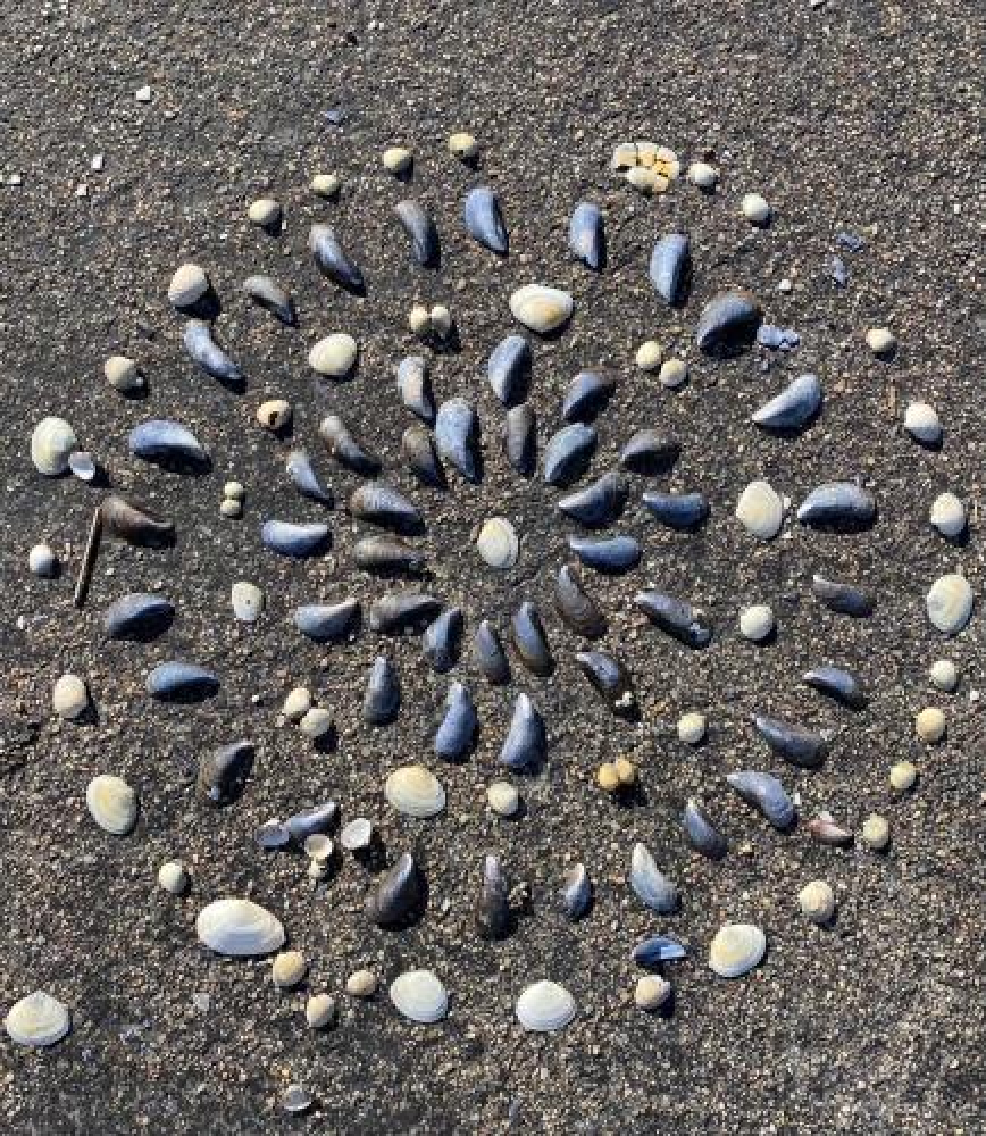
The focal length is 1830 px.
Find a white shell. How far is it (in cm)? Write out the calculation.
Pixel: (239, 928)
Edges: (196, 921), (282, 934)
Apparent size = √((282 - 196)² + (934 - 921)²) = 87 px
Actual size ≈ 5.2 cm
Depth = focal length × actual size / apparent size = 1830 × 5.2 / 87 = 109.4 cm
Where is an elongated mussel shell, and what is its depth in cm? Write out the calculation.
Pixel: (460, 437)
Edges: (450, 398), (469, 480)
Apparent size = √((469 - 450)² + (480 - 398)²) = 84 px
Actual size ≈ 5.0 cm
Depth = focal length × actual size / apparent size = 1830 × 5.0 / 84 = 108.9 cm
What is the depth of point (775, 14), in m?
1.149
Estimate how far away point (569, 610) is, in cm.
109.7
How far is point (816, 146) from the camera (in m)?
1.138
